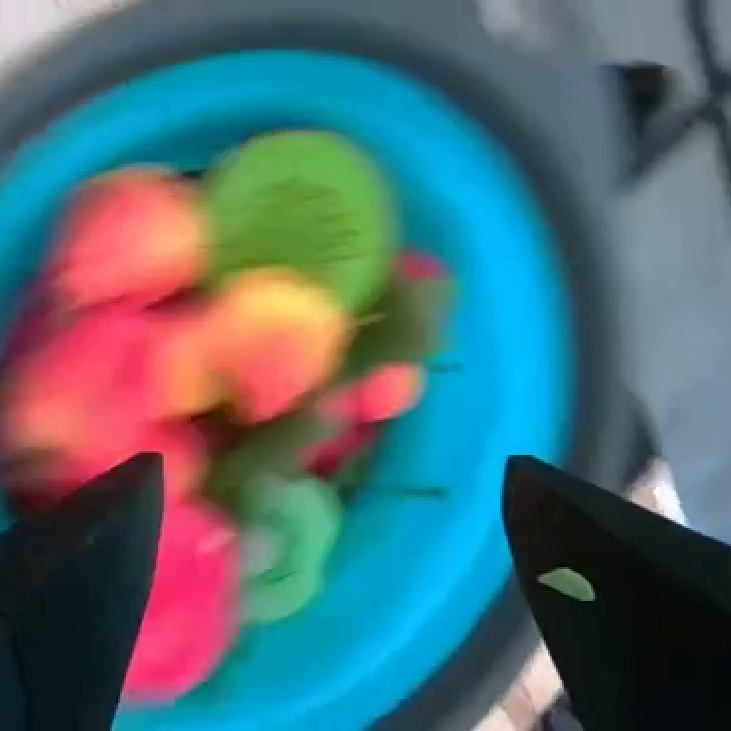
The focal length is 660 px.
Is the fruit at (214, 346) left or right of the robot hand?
left

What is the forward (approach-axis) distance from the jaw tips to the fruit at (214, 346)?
0.033 metres

